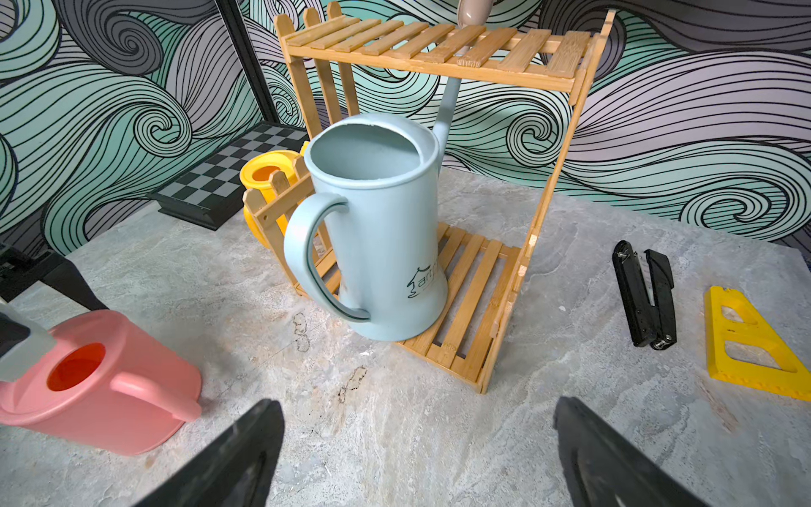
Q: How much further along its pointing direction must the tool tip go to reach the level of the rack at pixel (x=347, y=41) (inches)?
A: 11 in.
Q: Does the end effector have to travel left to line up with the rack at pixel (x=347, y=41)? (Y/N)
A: Y.
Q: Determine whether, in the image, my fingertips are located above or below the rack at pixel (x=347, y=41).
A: Below.
